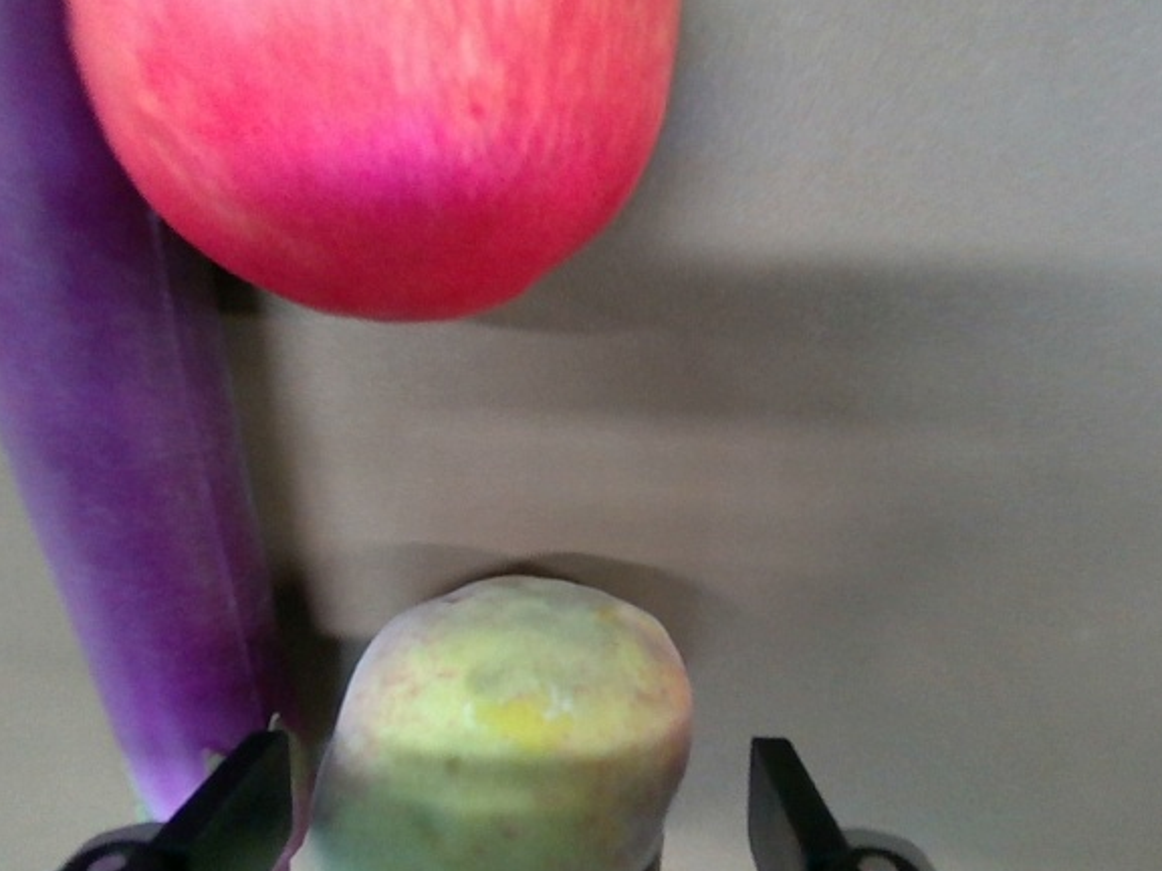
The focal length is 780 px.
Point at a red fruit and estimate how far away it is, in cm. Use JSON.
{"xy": [382, 150], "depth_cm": 8.1}
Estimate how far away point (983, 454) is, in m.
0.161
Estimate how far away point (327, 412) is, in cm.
16.4
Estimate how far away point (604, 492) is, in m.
0.168
